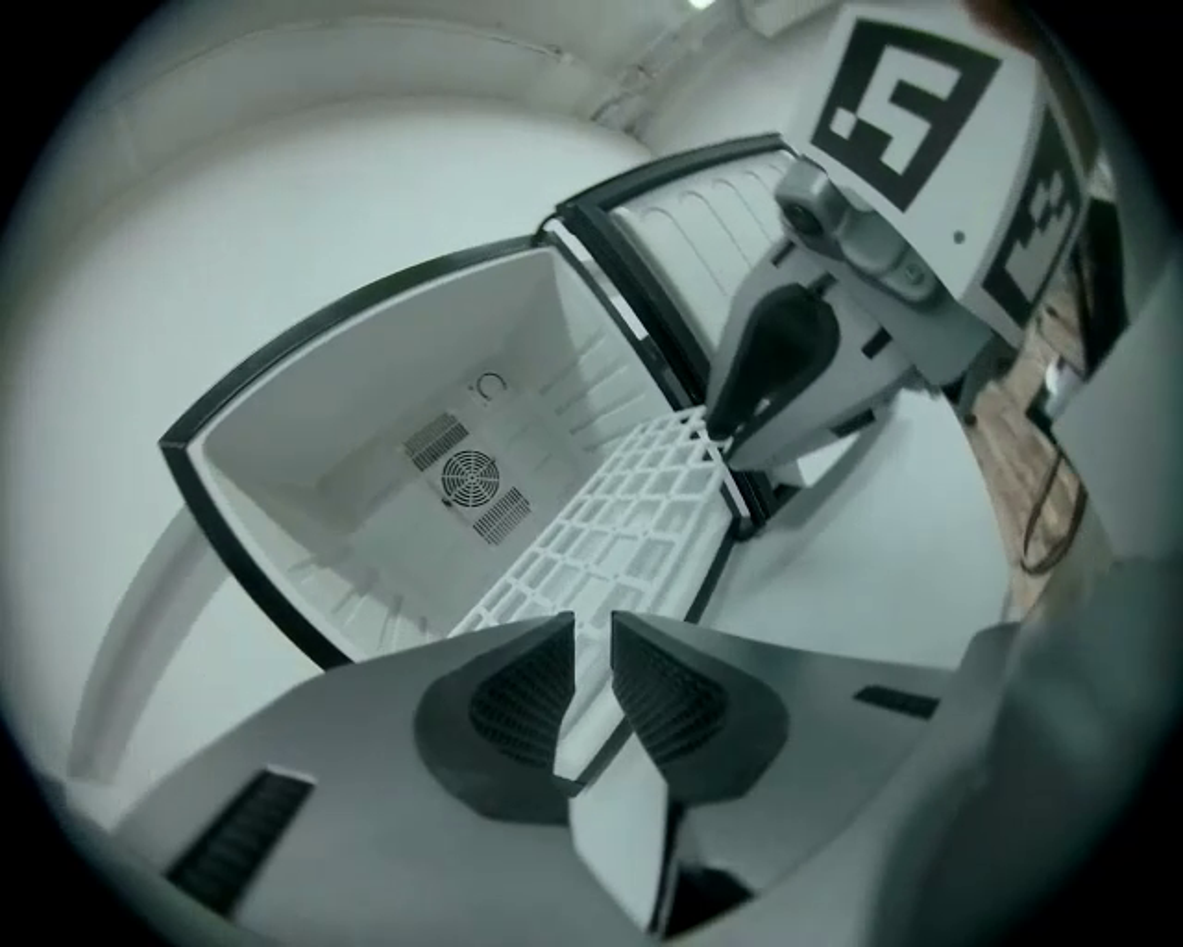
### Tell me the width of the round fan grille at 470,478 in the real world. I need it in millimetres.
A grasp on the round fan grille at 470,478 requires a jaw opening of about 79 millimetres.

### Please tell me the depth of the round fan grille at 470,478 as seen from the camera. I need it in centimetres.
The range from the camera to the round fan grille at 470,478 is 38.3 centimetres.

